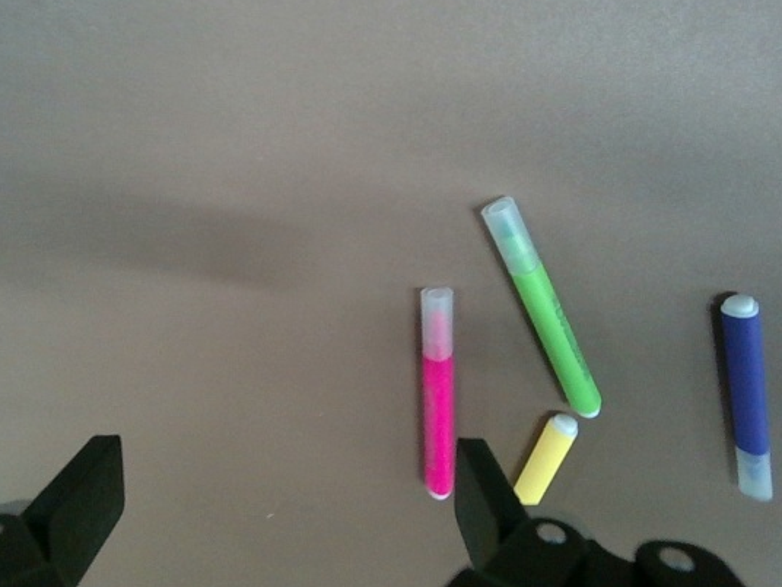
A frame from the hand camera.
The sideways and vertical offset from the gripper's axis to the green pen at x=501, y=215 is 0.089 meters right and 0.074 meters up.
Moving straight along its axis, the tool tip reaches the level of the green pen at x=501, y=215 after 0.096 meters.
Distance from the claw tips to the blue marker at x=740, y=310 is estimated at 0.237 meters.
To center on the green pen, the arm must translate right.
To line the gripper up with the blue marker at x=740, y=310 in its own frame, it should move 0.209 meters right and 0.028 meters up.
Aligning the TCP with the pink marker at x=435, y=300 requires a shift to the right.
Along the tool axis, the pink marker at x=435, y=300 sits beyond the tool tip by 0.115 meters.
